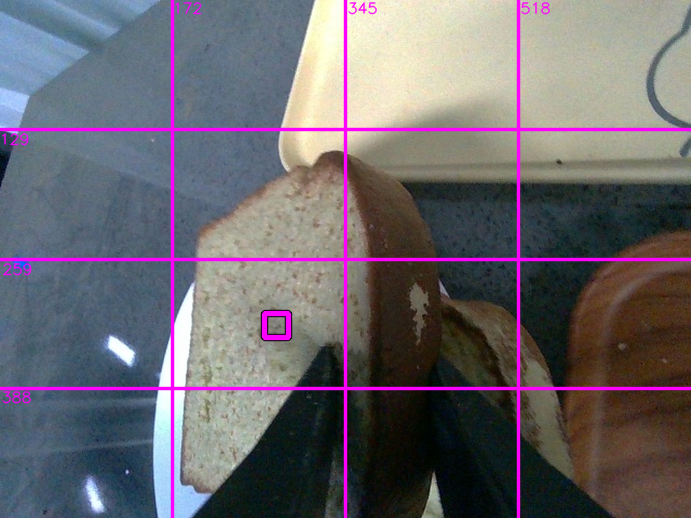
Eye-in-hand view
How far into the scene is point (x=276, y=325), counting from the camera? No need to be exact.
roughly 113 millimeters

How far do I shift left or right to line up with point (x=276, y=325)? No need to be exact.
26 millimeters left

